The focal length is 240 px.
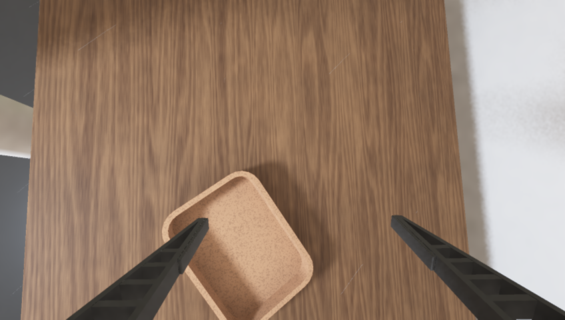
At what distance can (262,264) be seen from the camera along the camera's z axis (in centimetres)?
29.4

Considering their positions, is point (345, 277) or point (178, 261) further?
point (345, 277)

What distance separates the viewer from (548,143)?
39.9 centimetres

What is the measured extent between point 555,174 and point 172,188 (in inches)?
23.21

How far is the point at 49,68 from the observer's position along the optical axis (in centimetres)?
25.8

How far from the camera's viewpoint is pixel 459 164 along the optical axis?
1.296ft

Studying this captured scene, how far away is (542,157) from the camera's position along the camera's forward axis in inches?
16.06

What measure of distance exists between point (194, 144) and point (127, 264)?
150mm

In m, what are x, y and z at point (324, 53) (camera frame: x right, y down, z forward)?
(0.061, -0.156, 0.348)

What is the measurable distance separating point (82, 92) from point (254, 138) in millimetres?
196

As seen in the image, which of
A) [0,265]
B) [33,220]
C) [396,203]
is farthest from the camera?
[0,265]

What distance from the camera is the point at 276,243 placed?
30.1 centimetres

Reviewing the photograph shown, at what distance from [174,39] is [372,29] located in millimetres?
293

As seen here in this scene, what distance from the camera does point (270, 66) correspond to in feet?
1.064

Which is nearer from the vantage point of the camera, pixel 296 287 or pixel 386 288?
pixel 296 287

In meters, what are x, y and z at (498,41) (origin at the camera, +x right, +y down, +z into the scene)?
(0.426, -0.235, 0.470)

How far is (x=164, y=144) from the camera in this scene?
28.1 centimetres
